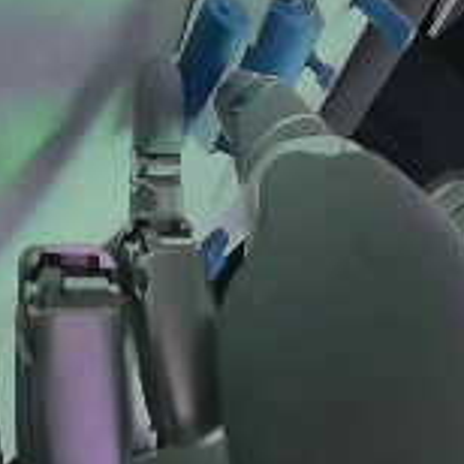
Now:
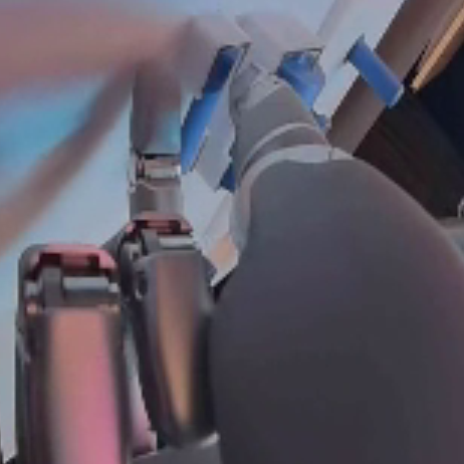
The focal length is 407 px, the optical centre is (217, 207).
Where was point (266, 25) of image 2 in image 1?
out of view
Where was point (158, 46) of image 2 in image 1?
out of view
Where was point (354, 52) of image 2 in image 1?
out of view
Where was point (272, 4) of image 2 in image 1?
out of view
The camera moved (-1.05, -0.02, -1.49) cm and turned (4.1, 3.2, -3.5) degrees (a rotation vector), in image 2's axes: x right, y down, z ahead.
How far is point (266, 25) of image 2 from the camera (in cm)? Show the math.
Same point in image 1: out of view, so can't triangulate
Depth by eye ≈ 14.8 cm
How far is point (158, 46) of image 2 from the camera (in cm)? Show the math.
Same point in image 1: out of view, so can't triangulate
Depth by eye ≈ 12.1 cm
